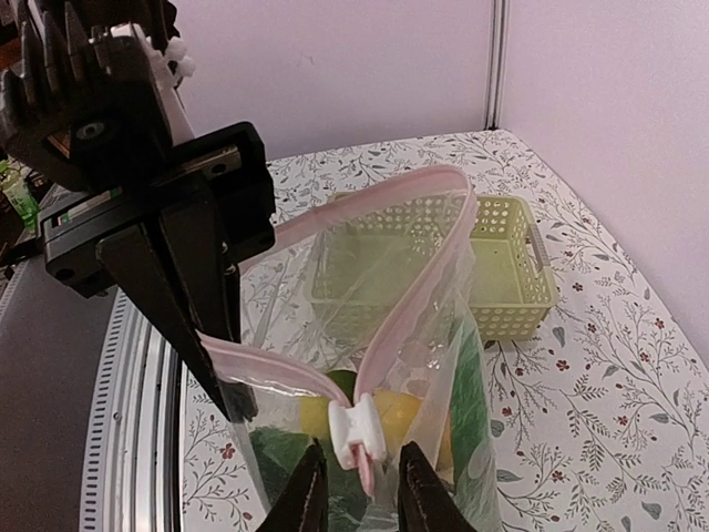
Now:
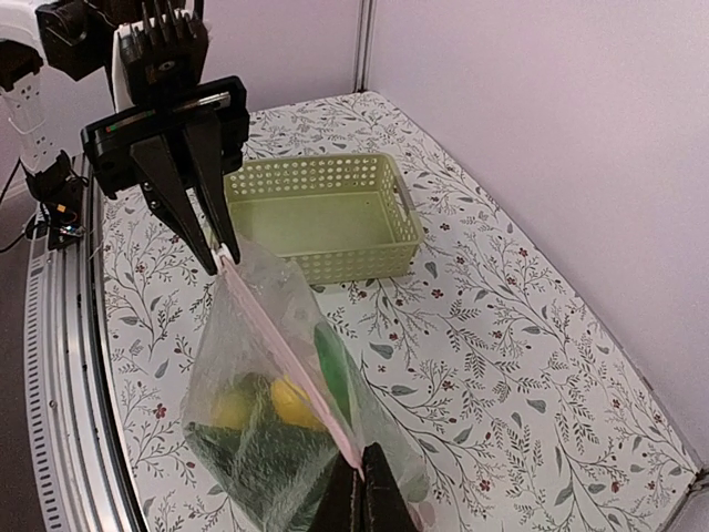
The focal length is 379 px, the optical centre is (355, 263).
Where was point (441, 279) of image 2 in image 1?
[569, 349]
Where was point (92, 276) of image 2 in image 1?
hidden
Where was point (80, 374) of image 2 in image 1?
[152, 392]
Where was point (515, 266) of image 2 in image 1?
[650, 339]
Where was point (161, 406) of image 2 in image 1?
[230, 446]
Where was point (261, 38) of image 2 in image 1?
[388, 65]
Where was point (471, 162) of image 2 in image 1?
[607, 214]
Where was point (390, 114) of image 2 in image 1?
[523, 155]
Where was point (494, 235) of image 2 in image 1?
[630, 301]
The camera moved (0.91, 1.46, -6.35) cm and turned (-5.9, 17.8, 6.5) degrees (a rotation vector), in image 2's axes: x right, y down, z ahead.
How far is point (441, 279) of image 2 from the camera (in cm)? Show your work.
Same point in image 1: (569, 349)
Lens distortion: too large to triangulate
Depth by eye ≈ 56.1 cm
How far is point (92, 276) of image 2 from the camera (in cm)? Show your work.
Same point in image 1: hidden, so can't triangulate
Depth by eye ≈ 51.3 cm
